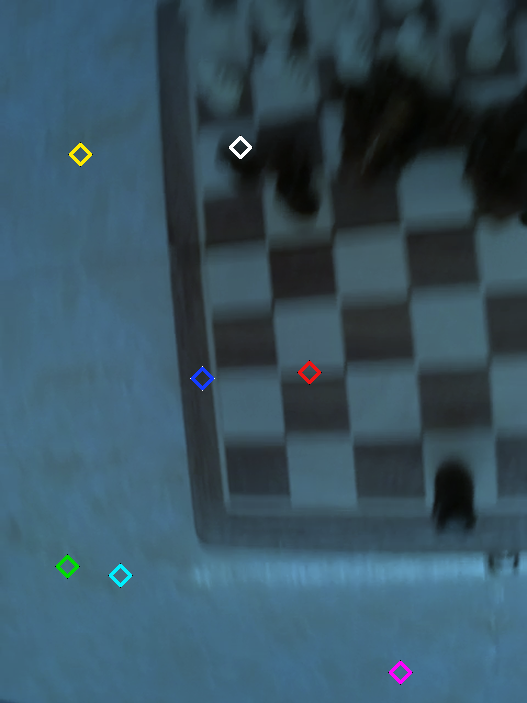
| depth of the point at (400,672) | 26.4 cm. |
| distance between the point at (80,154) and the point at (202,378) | 16.0 cm. |
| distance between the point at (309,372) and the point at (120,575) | 17.8 cm. |
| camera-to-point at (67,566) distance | 33.1 cm. |
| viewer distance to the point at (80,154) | 31.3 cm. |
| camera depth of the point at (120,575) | 31.8 cm. |
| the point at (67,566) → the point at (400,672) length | 20.9 cm. |
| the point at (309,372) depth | 24.7 cm. |
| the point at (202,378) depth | 26.5 cm. |
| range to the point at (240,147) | 25.3 cm. |
